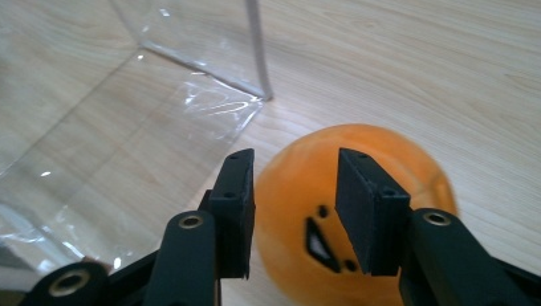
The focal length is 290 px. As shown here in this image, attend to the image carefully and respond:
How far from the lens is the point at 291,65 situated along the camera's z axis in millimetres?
337

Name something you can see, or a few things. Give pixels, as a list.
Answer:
- toy (389,147)

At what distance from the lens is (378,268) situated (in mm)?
77

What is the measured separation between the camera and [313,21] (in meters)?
0.367

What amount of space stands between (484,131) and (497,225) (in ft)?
0.303

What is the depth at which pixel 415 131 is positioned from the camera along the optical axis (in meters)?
0.285

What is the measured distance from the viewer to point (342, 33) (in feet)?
1.158

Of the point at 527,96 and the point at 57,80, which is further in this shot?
the point at 57,80

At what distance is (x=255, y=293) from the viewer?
0.769ft

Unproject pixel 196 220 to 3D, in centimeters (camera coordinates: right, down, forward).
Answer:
(-1.8, 1.6, 7.0)

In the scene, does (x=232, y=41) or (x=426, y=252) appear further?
(x=232, y=41)

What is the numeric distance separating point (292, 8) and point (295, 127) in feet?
0.611

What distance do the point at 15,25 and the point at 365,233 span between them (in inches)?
22.06

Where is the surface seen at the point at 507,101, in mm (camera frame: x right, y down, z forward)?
(242, -53, 291)

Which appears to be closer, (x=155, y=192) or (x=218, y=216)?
(x=218, y=216)

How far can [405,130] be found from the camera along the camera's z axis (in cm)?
28.6

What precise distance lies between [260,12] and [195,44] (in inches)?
3.84

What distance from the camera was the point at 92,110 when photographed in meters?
0.334
